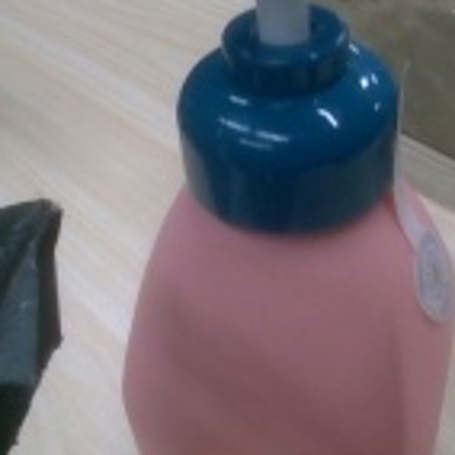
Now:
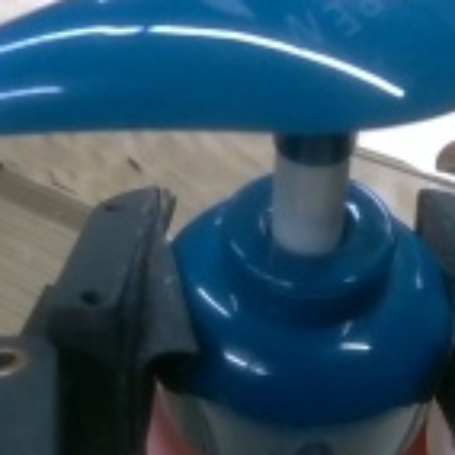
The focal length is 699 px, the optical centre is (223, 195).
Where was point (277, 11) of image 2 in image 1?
moved
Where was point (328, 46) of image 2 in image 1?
moved
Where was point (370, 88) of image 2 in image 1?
moved
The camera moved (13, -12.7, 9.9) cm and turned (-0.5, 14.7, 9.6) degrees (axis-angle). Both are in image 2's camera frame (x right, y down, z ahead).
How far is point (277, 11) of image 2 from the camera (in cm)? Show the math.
Same point in image 1: it moved, so can't triangulate
Depth by eye ≈ 5.6 cm
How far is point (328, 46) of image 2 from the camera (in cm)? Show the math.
Same point in image 1: it moved, so can't triangulate
Depth by eye ≈ 5.5 cm
